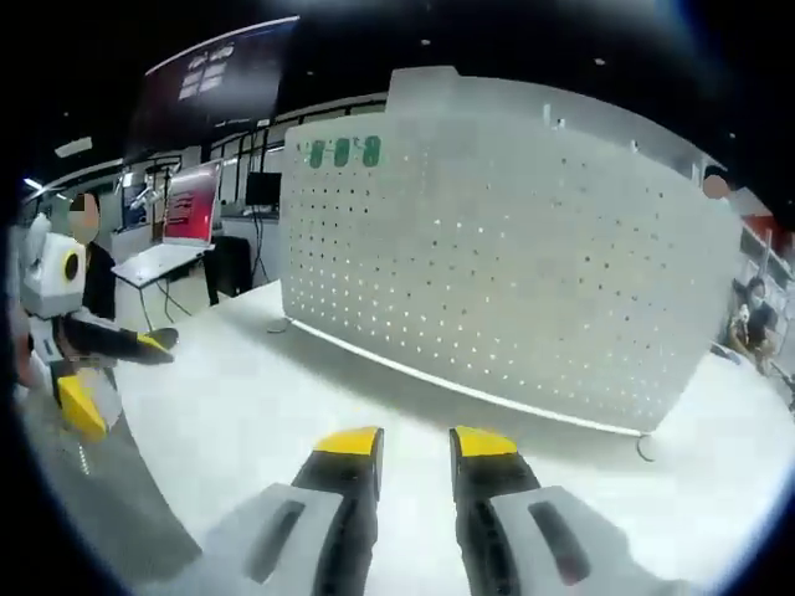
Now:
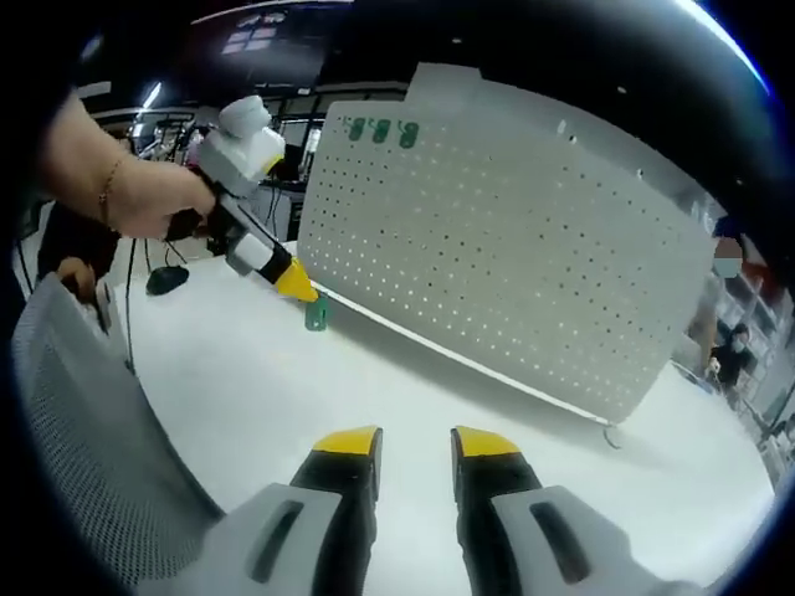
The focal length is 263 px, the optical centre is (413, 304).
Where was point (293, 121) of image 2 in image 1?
[277, 148]
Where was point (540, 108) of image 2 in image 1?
[522, 96]
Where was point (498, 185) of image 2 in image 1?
[482, 189]
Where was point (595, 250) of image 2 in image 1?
[608, 248]
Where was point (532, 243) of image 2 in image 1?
[533, 253]
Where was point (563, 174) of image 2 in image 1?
[556, 162]
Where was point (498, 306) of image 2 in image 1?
[504, 329]
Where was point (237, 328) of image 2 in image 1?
[228, 388]
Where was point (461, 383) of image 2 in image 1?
[472, 419]
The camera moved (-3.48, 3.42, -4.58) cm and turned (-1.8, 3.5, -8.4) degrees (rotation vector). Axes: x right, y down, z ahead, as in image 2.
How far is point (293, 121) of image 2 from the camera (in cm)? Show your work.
In image 1: (277, 148)
Lens distortion: too large to triangulate
Estimated depth ≈ 358.1 cm
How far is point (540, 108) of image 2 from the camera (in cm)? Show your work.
In image 1: (522, 96)
Lens distortion: too large to triangulate
Estimated depth ≈ 199.4 cm
